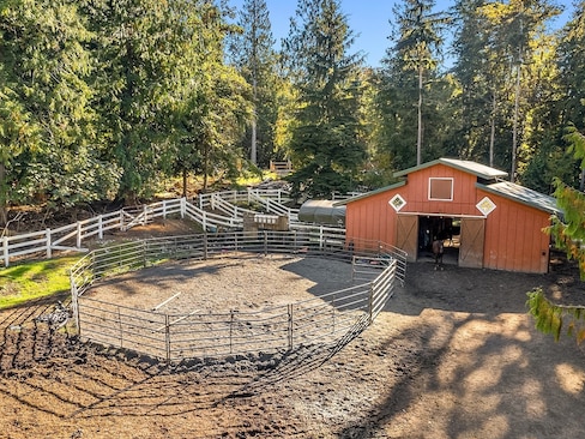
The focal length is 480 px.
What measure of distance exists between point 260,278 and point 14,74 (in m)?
12.3

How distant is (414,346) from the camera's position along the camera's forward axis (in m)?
10.8

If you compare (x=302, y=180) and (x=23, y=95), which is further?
(x=302, y=180)

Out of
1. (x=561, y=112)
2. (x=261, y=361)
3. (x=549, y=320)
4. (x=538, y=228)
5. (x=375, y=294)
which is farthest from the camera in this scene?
(x=561, y=112)

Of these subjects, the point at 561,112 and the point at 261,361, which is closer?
the point at 261,361

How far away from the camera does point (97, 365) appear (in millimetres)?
9375

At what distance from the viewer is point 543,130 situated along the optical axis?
3264cm

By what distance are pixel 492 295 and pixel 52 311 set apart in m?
12.8

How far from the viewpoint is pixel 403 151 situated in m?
35.1

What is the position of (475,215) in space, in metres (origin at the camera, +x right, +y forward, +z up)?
(6.89, 18.08, 0.15)

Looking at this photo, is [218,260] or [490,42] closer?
[218,260]

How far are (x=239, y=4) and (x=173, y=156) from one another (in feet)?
71.7

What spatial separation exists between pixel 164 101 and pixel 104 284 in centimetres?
1325

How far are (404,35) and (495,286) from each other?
72.4 ft

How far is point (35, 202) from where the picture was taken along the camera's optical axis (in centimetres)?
2483

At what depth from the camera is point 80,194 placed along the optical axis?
20.7m

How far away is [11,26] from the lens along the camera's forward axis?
57.8ft

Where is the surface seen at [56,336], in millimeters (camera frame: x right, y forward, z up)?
(-5318, 10631, -2640)

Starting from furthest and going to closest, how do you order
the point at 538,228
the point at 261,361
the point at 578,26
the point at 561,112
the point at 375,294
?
the point at 561,112
the point at 578,26
the point at 538,228
the point at 375,294
the point at 261,361

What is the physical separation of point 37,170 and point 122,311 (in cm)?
1045

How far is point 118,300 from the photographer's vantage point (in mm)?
13191

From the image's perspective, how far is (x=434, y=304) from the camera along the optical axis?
1404 centimetres

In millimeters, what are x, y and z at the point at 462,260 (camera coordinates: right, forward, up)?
(6542, 18454, -1601)
